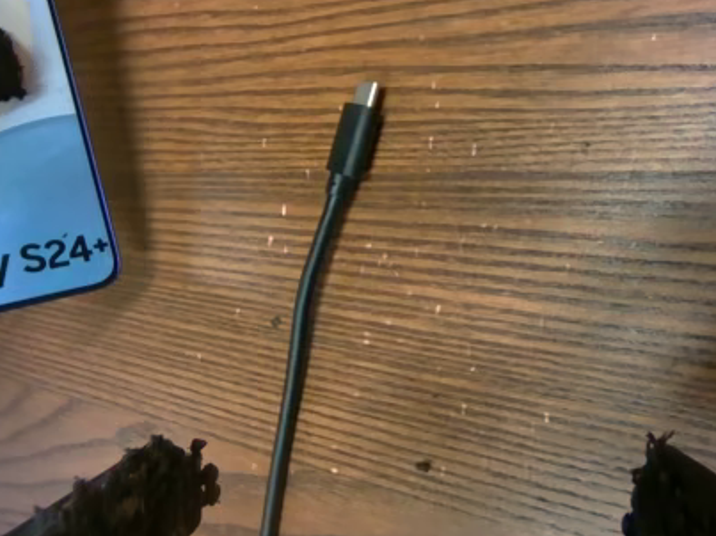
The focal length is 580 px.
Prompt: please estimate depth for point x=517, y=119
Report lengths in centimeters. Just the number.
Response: 14

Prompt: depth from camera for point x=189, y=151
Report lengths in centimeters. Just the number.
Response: 20

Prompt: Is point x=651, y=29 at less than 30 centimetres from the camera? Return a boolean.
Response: True

